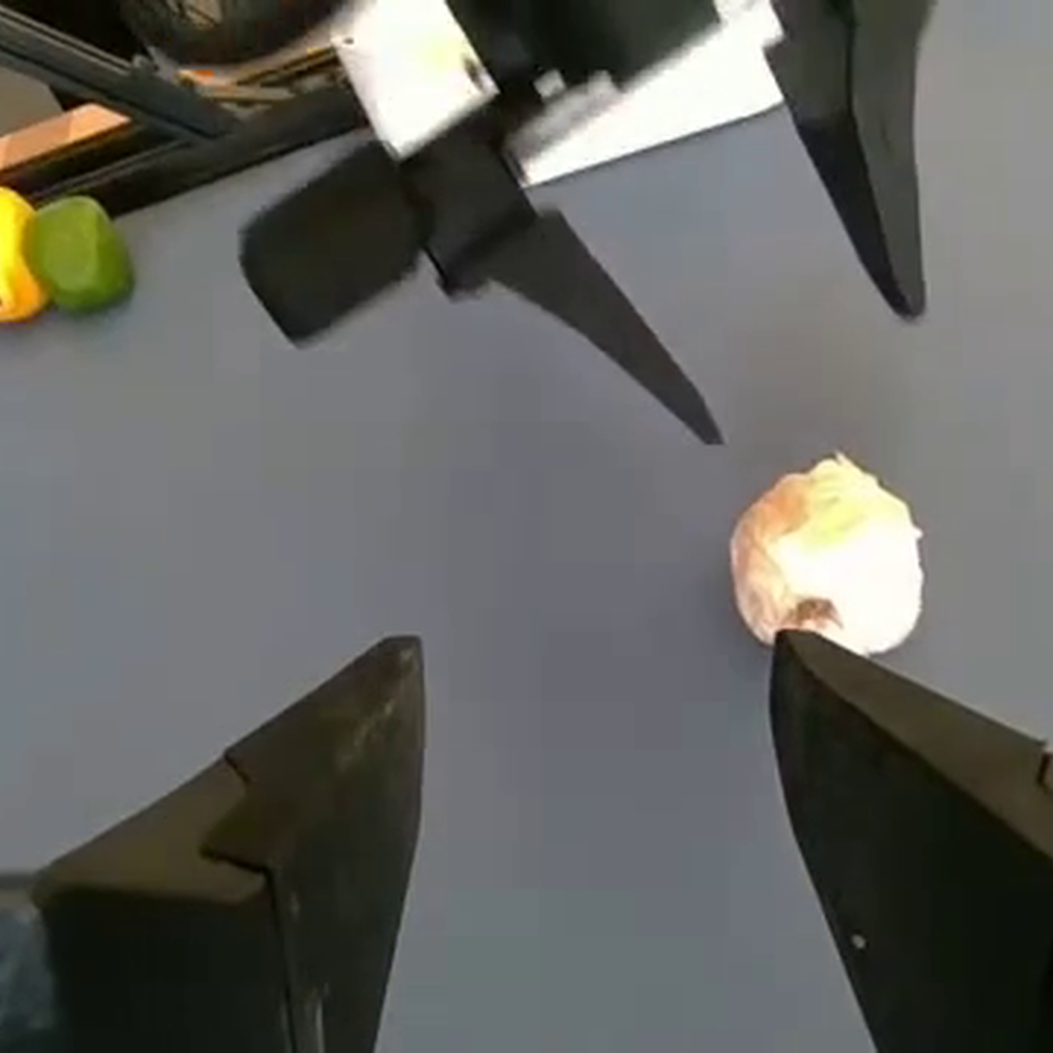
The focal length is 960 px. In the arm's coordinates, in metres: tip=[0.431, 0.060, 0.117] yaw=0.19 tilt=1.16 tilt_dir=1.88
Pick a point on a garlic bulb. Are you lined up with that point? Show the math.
Garlic bulb: at (823, 551)
Where the gripper would land, going straight down: (708, 1023)
Error right in the image: about 0.042 m
Error up in the image: about 0.082 m
Image right, in the arm's axes = (cos(yaw), sin(yaw)) = (cos(0.19), sin(0.19)) = (0.982, 0.189)
Image up, in the arm's axes = (-sin(yaw), cos(yaw)) = (-0.189, 0.982)
Move = error right * image right + error up * image up = 0.042 * (0.982, 0.189) + 0.082 * (-0.189, 0.982) = (0.026, 0.088) m
Goal = tip + move = (0.431, 0.060) + (0.026, 0.088) = (0.457, 0.148) m
Distance to move = sqrt(0.026^2 + 0.088^2) = 0.092 m
Lined up (within 0.02 m)? 0.092 >= 0.02, so no
